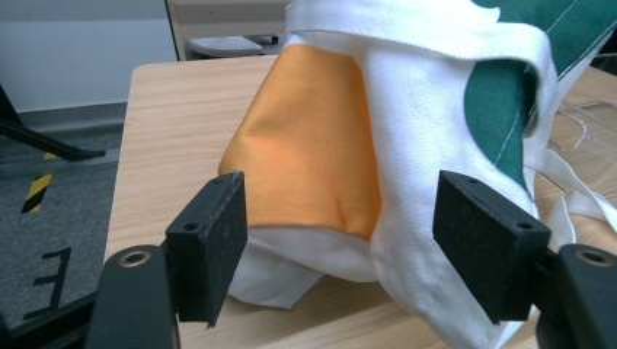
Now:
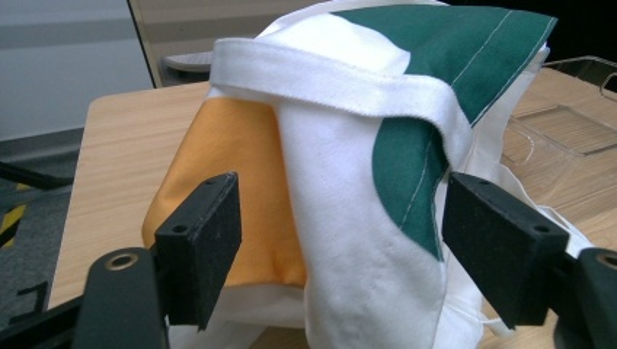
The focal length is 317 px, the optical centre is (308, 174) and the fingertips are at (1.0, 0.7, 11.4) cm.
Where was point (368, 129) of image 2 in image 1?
[459, 73]
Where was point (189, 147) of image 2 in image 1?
[270, 89]
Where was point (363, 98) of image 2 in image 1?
[458, 42]
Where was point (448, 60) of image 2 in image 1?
[539, 15]
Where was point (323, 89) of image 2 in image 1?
[418, 32]
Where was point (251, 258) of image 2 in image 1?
[321, 202]
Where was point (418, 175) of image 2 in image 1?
[512, 116]
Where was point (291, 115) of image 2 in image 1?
[381, 58]
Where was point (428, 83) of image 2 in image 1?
[526, 30]
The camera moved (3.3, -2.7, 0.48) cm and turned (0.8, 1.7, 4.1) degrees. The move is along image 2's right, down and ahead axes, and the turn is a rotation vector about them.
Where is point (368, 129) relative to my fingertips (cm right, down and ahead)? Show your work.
Match in image 1: (459, 73)
Lens distortion: small
With the camera's turn undone = (459, 73) rotated by (-0.8, -1.7, -4.1) degrees = (440, 69)
Shift in x = 440 − 368 = 72 px
Pixels from centre = 440 − 308 = 132 px
Depth = (focal length × move right − pixels from centre × move ahead) ÷ shift = (317 × 3.3 − 132 × 0.48) ÷ 72 = (1046.1 − 63.36) ÷ 72 = 982.74 ÷ 72 = 13.6 cm
Right of the camera = (x − centre x) × depth ÷ focal length = (368 − 308) × 13.6 ÷ 317 = 2.6 cm
Down from the camera = (y − centre y) × depth ÷ focal length = (129 − 174) × 13.6 ÷ 317 = -1.9 cm
Offset = (right, down, depth) − fingertips = (2.6, -1.9, 13.6) − (1.0, 0.7, 11.4) = (1.6, -2.6, 2.2) cm
Is that point where the fingertips would close? no
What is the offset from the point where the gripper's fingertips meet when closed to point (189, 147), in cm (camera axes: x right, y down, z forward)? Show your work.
Match in image 1: (270, 89)
Lens distortion: small
With the camera's turn undone = (270, 89) rotated by (-0.8, -1.7, -4.1) degrees = (255, 97)
Shift in x = 255 − 189 = 66 px
Pixels from centre = 255 − 308 = -53 px
Depth = (focal length × move right − pixels from centre × move ahead) ÷ shift = (317 × 3.3 − (-53) × 0.48) ÷ 66 = (1046.1 − (-25.44)) ÷ 66 = 1071.54 ÷ 66 = 16.2 cm
Right of the camera = (x − centre x) × depth ÷ focal length = (189 − 308) × 16.2 ÷ 317 = -6.1 cm
Down from the camera = (y − centre y) × depth ÷ focal length = (147 − 174) × 16.2 ÷ 317 = -1.4 cm
Offset = (right, down, depth) − fingertips = (-6.1, -1.4, 16.2) − (1.0, 0.7, 11.4) = (-7.1, -2.1, 4.8) cm
Is that point where the fingertips would close? no
